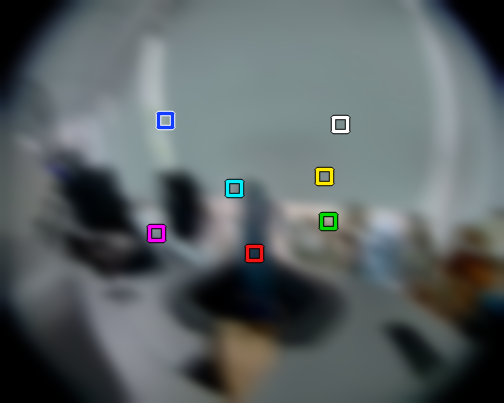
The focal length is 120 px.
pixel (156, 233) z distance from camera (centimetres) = 97.8
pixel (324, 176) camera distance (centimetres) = 46.9
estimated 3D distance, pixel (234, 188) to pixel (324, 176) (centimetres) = 46.5
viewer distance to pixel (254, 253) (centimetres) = 10.3
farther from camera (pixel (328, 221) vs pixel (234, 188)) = pixel (234, 188)
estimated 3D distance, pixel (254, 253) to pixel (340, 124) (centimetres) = 53.9
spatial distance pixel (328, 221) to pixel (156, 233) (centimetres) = 142.7
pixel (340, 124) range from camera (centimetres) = 35.3
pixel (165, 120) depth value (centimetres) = 63.1
